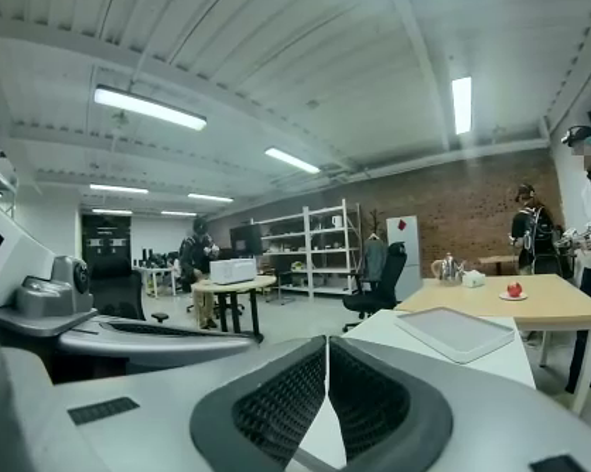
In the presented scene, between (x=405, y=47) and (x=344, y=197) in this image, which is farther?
(x=344, y=197)

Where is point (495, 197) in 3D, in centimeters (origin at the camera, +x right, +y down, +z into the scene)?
(334.9, -67.2, 265.4)

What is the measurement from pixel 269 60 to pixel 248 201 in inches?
192.47

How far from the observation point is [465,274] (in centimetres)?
117.6

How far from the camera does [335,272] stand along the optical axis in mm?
4150

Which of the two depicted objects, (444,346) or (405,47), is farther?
(405,47)

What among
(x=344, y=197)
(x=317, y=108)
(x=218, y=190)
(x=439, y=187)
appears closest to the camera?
(x=317, y=108)

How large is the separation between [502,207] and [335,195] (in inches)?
134.36

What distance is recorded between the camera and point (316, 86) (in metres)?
2.097

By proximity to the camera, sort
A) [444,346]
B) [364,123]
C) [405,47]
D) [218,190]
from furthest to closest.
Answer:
[218,190] > [364,123] > [405,47] > [444,346]

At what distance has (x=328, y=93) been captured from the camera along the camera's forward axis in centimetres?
221.3

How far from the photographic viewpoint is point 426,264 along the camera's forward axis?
3493 mm

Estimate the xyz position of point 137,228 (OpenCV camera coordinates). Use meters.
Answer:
(-4.672, -0.219, 5.759)

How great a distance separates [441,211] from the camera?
10.829ft

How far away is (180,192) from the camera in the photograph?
17.597 feet

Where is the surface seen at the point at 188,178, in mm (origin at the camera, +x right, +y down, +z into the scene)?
(-2562, -1342, 4867)

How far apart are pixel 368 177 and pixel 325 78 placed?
2.520 metres

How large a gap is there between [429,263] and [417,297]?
9.543 ft

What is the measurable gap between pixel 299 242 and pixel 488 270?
156.48 inches

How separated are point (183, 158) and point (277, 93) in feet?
7.660

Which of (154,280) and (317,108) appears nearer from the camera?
(317,108)

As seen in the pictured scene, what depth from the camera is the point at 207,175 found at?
4.771 m

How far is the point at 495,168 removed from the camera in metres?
2.627
